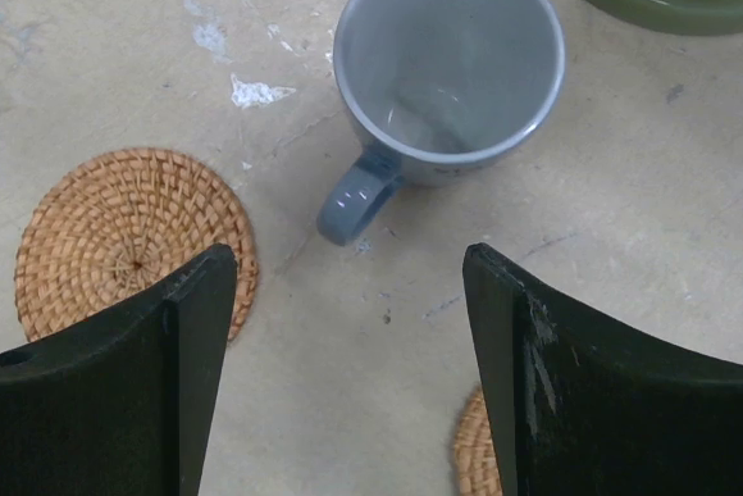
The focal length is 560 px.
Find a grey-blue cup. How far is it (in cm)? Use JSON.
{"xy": [447, 41], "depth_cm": 20.2}
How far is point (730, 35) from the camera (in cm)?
25.4
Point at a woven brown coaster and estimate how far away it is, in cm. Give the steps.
Position in the image: (142, 206)
Edges: (21, 244), (254, 244)
Size in the image = 254 − 21 = 233 px
True size ≈ 10.5 cm
Depth = focal length × true size / size in the image = 560 × 10.5 / 233 = 25.2 cm
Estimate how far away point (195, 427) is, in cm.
10.7
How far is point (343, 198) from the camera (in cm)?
18.0
